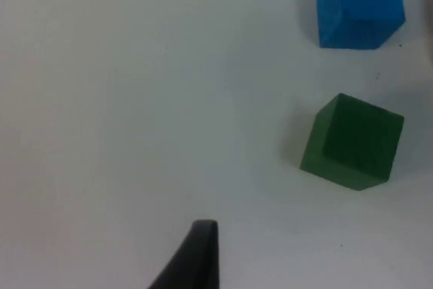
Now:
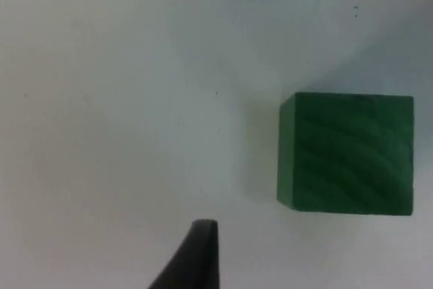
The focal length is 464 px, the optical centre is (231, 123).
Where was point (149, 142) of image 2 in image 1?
[230, 106]
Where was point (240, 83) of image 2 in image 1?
[296, 91]
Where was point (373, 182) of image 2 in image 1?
[370, 156]
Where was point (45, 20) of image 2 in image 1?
[191, 16]
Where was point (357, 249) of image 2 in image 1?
[341, 216]
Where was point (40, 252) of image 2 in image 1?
[141, 148]
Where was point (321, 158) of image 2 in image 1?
[344, 133]
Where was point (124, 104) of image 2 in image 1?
[222, 79]
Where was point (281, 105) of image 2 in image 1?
[320, 110]
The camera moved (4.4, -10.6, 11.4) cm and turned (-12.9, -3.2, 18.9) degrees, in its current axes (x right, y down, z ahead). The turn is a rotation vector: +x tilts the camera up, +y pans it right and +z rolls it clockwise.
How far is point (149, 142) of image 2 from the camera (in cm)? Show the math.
Same point in image 1: (230, 106)
Lens distortion: small
With the camera's turn undone = (230, 106) rotated by (12.9, 3.2, -18.9) degrees = (233, -2)
Disparity in y = -2 - 142 = -144 px
Pixels from centre = -2 - 123 = -125 px
Depth = (focal length × move down - pixels from centre × move ahead) / disparity = (464 × (-10.6) - (-125) × 11.4) / (-144) = (-4918.4 - (-1425)) / (-144) = -3493.4 / (-144) = 24.3 cm
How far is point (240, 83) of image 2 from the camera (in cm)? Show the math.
Same point in image 1: (296, 91)
Lens distortion: small
With the camera's turn undone = (296, 91) rotated by (12.9, 3.2, -18.9) degrees = (294, -42)
Disparity in y = -42 - 83 = -125 px
Pixels from centre = -42 - 123 = -165 px
Depth = (focal length × move down - pixels from centre × move ahead) / disparity = (464 × (-10.6) - (-165) × 11.4) / (-125) = (-4918.4 - (-1881)) / (-125) = -3037.4 / (-125) = 24.3 cm
